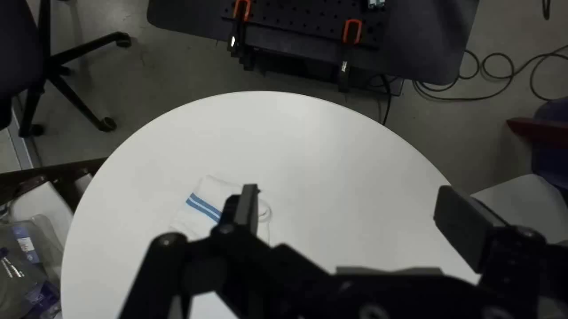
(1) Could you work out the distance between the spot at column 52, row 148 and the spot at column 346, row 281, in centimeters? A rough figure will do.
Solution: 195 cm
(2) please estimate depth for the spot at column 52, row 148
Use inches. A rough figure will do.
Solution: 64 in
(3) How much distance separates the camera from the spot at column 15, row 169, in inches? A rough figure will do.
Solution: 62 in
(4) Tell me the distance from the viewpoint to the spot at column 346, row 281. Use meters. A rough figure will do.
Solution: 0.09 m
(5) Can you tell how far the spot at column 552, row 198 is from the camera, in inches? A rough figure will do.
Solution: 43 in
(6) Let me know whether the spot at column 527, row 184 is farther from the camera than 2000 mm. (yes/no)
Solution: No
